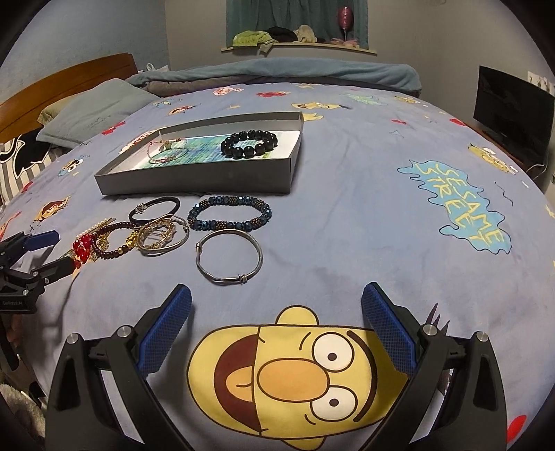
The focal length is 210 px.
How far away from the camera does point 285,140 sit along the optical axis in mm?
300

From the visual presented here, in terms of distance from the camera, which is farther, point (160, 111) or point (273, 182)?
point (160, 111)

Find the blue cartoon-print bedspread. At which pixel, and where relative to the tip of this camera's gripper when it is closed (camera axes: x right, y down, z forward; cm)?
(364, 225), offset (7.0, -3.8, 2.9)

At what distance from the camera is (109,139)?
49.7 cm

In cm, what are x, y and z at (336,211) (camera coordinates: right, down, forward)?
(5.2, -1.3, 17.4)

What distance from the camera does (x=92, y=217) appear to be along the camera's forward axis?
211 millimetres

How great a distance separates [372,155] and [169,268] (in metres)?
0.262

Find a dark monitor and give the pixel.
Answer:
(510, 114)

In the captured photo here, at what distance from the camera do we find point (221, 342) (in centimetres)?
10.6

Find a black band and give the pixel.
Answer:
(154,208)

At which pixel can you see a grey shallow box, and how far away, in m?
(194, 182), 0.206 m

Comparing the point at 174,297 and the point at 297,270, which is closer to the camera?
the point at 174,297

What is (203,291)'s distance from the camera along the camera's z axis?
0.418 feet

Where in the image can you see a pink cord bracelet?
(167, 147)

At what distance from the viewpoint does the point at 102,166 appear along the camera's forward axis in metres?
0.347

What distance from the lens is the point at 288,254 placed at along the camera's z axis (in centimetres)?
14.5

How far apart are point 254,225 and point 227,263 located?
0.131 feet

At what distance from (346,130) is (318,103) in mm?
250

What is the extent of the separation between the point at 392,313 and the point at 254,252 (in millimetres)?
99

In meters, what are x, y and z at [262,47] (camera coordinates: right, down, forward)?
(-0.126, -1.812, 1.587)

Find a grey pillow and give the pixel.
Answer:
(93, 111)

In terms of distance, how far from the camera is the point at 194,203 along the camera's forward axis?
199mm

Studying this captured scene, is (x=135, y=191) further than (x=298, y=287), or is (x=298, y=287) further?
(x=135, y=191)
